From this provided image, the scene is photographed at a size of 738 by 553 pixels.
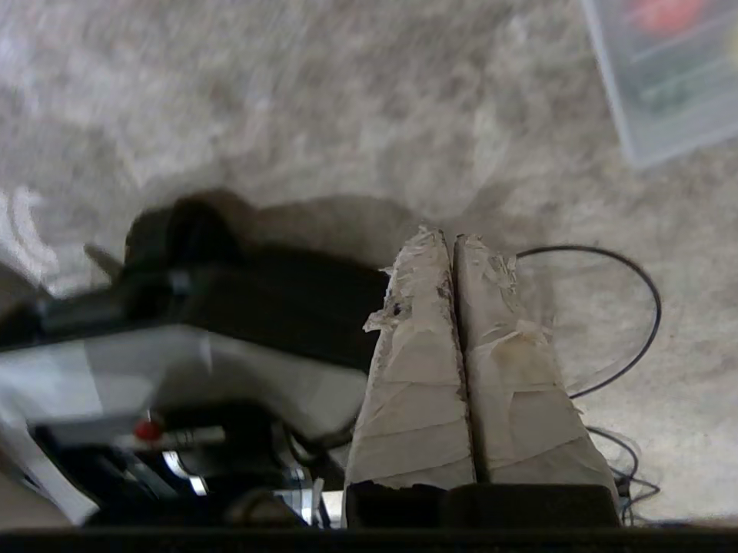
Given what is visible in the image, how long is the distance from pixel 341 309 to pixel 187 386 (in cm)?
14.7

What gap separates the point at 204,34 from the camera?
49.9 centimetres

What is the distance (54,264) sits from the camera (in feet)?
2.368

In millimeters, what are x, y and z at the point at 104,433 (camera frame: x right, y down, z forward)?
(-260, 155, 504)

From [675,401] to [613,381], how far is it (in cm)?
11.9

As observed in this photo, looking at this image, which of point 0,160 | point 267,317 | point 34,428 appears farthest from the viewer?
point 0,160

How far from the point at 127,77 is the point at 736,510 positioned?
1.328m

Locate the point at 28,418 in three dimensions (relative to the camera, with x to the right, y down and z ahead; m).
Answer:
(-0.328, 0.137, 0.499)

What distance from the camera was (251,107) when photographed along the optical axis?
0.540 metres

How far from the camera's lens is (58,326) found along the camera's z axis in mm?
436

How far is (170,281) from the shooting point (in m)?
0.450

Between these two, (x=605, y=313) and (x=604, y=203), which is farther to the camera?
(x=605, y=313)

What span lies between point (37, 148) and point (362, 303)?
0.426 m

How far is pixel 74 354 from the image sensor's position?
0.423 m

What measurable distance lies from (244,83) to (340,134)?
0.366 feet

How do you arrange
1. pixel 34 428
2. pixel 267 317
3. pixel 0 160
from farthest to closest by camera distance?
pixel 0 160 > pixel 34 428 > pixel 267 317

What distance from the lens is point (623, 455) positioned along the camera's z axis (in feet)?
2.838

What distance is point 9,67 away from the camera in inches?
21.50

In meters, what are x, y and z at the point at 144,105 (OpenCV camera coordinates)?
(-0.243, -0.186, 0.554)

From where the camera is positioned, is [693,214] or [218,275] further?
[693,214]

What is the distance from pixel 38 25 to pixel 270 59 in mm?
232

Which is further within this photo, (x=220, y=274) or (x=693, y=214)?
(x=693, y=214)

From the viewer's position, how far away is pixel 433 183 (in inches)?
22.51
